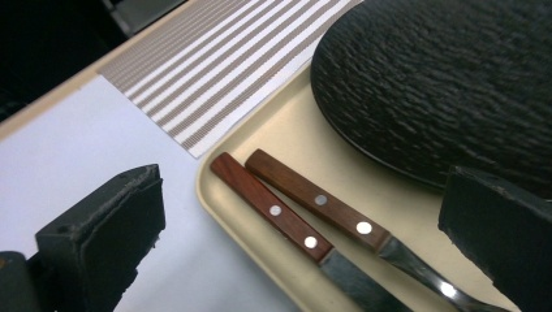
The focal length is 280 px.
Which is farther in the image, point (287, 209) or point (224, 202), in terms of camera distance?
point (224, 202)

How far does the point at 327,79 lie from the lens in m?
0.196

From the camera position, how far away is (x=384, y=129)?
0.544 feet

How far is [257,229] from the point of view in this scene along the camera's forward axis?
167 mm

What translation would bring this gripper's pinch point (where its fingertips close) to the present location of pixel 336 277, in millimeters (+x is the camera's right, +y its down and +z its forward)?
(20, 51, 23)

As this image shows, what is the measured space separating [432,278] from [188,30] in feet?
1.164

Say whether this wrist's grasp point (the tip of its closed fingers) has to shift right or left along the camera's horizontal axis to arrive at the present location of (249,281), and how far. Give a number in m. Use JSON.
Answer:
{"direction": "left", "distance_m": 0.024}

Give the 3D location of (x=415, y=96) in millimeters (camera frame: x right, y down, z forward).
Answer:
(90, -38, 181)

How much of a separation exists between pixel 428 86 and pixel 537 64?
0.205 feet

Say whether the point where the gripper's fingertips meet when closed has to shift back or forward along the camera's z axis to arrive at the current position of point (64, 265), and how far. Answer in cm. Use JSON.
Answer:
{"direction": "back", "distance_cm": 5.8}

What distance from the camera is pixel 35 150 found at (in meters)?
0.279

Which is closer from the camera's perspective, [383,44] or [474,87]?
[474,87]

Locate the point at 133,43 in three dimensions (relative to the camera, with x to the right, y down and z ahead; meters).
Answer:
(-0.186, -0.147, 0.366)

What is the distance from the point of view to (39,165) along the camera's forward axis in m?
0.262

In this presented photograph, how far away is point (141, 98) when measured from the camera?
28.6 centimetres

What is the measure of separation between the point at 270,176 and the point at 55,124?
0.267 m

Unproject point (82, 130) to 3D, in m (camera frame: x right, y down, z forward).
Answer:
(-0.193, -0.026, 0.279)

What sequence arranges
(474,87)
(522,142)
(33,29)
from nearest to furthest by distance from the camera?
(522,142), (474,87), (33,29)

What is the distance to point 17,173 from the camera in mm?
263

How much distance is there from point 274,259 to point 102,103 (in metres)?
0.261

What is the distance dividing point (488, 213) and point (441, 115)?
0.113 m

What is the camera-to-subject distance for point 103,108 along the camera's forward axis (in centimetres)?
29.3

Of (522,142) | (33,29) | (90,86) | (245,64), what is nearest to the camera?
(522,142)

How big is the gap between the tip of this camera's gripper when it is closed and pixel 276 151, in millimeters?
85

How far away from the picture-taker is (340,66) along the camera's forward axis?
0.205m

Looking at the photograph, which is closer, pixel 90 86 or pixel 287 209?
pixel 287 209

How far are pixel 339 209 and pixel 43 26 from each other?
1.338m
